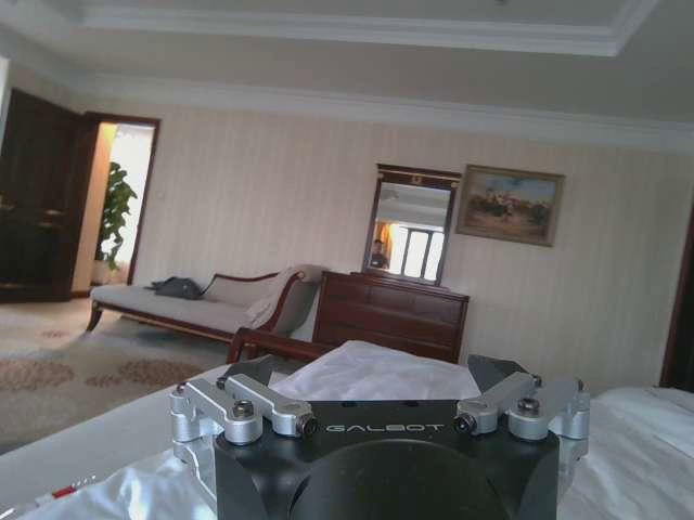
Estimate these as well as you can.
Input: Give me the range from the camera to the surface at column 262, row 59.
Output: Around 335.7 cm.
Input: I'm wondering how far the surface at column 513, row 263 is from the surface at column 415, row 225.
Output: Around 85.0 cm.
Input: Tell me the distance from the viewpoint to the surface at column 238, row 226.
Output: Around 399.7 cm.
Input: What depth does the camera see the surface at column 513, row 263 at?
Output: Around 347.5 cm.
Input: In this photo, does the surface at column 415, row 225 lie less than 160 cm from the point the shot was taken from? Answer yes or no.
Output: No.
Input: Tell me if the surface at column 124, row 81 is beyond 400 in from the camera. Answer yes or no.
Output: No.
